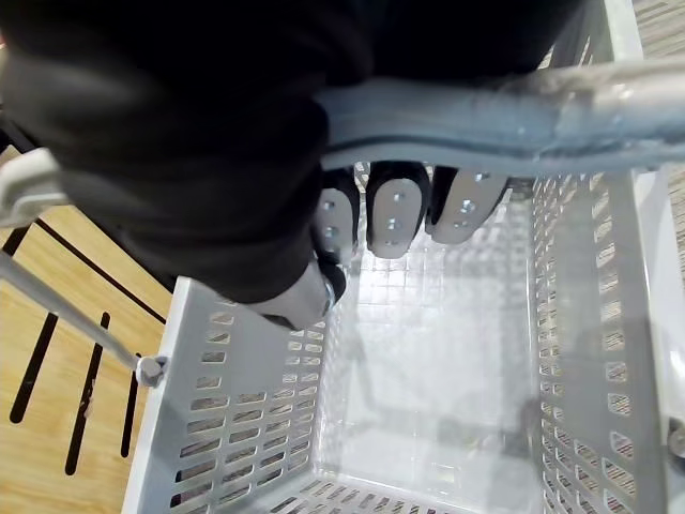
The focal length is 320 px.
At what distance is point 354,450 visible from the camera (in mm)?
325

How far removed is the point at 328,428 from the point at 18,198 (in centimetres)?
33.0

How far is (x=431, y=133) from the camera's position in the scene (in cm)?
6.0

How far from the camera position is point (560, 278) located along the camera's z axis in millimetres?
214

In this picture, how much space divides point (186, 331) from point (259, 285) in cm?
15.1

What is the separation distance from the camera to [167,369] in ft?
0.63

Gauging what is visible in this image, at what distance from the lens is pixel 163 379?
192 mm

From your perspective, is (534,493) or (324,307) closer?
(324,307)

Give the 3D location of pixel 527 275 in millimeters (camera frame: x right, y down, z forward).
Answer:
(182, 6, 304)

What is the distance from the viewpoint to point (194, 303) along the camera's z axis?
0.21 metres

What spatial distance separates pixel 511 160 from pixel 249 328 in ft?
0.74

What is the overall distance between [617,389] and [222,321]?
22.0 centimetres

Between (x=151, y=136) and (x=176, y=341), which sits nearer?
(x=151, y=136)

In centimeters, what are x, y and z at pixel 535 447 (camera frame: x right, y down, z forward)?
(17.0, 15.0, 27.2)

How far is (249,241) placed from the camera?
0.06 metres

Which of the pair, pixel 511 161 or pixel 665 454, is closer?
pixel 511 161

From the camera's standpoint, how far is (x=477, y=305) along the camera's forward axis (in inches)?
12.41
